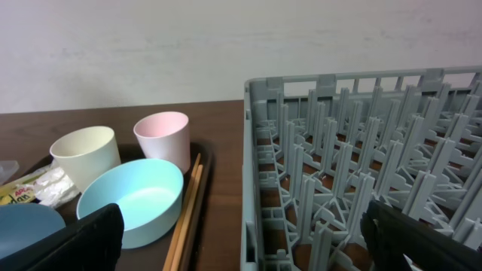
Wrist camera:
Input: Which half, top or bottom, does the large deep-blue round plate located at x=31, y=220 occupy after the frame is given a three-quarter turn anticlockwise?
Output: top
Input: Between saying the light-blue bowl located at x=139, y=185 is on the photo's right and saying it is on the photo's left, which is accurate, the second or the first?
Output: the second
